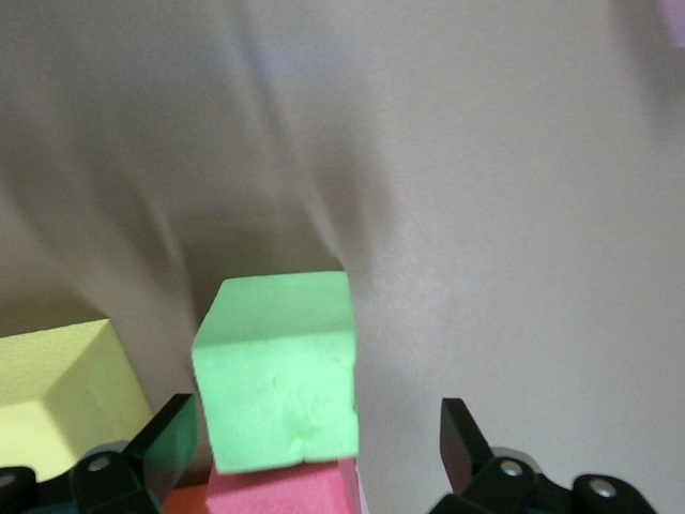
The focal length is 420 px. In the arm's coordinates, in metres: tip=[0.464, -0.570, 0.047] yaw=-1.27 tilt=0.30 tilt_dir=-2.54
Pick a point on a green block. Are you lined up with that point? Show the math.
Green block: at (274, 348)
Going straight down, the gripper lands at: (319, 418)
Gap right in the picture ≈ -0.014 m
Gap up in the picture ≈ 0.039 m
Picture right, in the arm's axes = (cos(yaw), sin(yaw)) = (cos(-1.27), sin(-1.27)) = (0.296, -0.955)
Picture up, in the arm's axes = (-sin(yaw), cos(yaw)) = (0.955, 0.296)
Move = gap right × picture right + gap up × picture up = -0.014 × (0.296, -0.955) + 0.039 × (0.955, 0.296) = (0.033, 0.025) m
New position = tip + move = (0.464, -0.570) + (0.033, 0.025) = (0.497, -0.545) m
Distance to move = √(0.033² + 0.025²) = 0.041 m
Lined up (within 0.02 m)? 0.041 ≥ 0.02, so no
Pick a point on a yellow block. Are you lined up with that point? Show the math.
Yellow block: at (72, 398)
Going straight down, the gripper lands at: (319, 418)
Gap right in the picture ≈ -0.098 m
Gap up in the picture ≈ 0.008 m
Picture right, in the arm's axes = (cos(yaw), sin(yaw)) = (cos(-1.27), sin(-1.27)) = (0.296, -0.955)
Picture up, in the arm's axes = (-sin(yaw), cos(yaw)) = (0.955, 0.296)
Move = gap right × picture right + gap up × picture up = -0.098 × (0.296, -0.955) + 0.008 × (0.955, 0.296) = (-0.021, 0.096) m
New position = tip + move = (0.464, -0.570) + (-0.021, 0.096) = (0.443, -0.474) m
Distance to move = √((-0.021)² + 0.096²) = 0.098 m
Lined up (within 0.02 m)? 0.098 ≥ 0.02, so no
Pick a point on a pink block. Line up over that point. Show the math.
Pink block: at (324, 487)
Going straight down, the gripper lands at: (319, 418)
Gap right in the picture ≈ 0.001 m
Gap up in the picture ≈ -0.024 m
Picture right, in the arm's axes = (cos(yaw), sin(yaw)) = (cos(-1.27), sin(-1.27)) = (0.296, -0.955)
Picture up, in the arm's axes = (-sin(yaw), cos(yaw)) = (0.955, 0.296)
Move = gap right × picture right + gap up × picture up = 0.001 × (0.296, -0.955) + (-0.024) × (0.955, 0.296) = (-0.023, -0.008) m
New position = tip + move = (0.464, -0.570) + (-0.023, -0.008) = (0.441, -0.578) m
Distance to move = √((-0.023)² + (-0.008)²) = 0.024 m
Lined up to begin with (within 0.02 m)? 0.024 ≥ 0.02, so no
